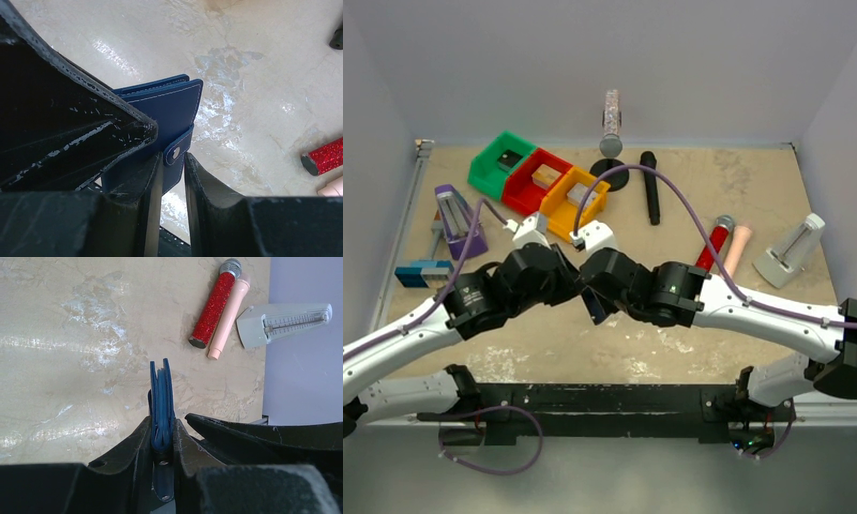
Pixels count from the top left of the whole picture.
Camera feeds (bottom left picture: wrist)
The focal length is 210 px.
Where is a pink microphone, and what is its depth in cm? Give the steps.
Pixel: (230, 316)
Opposite edges: (210, 358), (246, 274)
Size in pixels = sqrt((246 - 210)^2 + (358 - 274)^2) = 91 px
Actual size ≈ 23.0 cm
Distance = focal length * actual size / size in pixels = 210 * 23.0 / 91 = 53.1 cm
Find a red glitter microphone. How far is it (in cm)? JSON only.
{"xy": [214, 302], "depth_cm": 45.8}
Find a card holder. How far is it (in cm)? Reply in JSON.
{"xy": [161, 396], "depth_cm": 13.5}
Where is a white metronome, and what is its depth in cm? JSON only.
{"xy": [284, 324], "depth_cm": 51.4}
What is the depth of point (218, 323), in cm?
50.9
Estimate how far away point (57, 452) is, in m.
0.30
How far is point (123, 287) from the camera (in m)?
0.35
